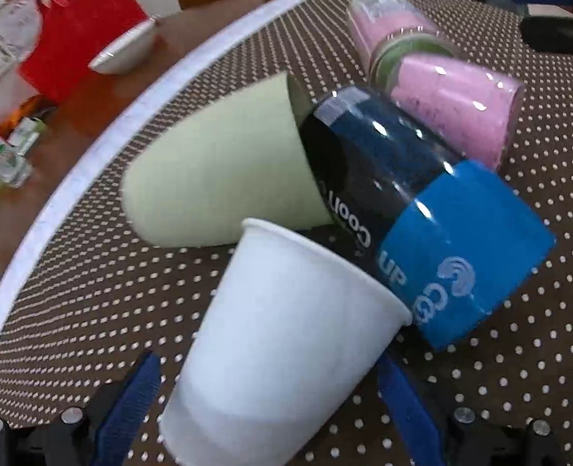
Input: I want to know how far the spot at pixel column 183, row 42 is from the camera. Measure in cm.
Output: 44.7 cm.
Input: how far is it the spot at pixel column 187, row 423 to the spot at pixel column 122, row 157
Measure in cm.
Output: 28.8 cm.
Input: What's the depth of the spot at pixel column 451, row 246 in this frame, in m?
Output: 0.083 m.
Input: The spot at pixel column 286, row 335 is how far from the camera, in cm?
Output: 8.0 cm.
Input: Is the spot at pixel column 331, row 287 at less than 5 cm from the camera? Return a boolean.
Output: False
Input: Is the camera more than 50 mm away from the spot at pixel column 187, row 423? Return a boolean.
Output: True
